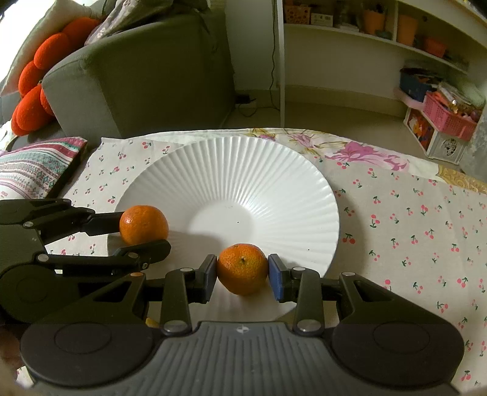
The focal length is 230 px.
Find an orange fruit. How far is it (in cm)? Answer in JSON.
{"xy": [242, 267], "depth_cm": 13.1}
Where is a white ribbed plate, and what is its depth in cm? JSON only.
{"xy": [222, 193], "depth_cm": 24.9}
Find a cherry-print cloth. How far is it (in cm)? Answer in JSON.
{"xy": [413, 234], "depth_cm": 20.6}
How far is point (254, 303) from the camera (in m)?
0.151
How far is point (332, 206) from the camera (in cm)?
18.5
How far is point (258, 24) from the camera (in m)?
0.778
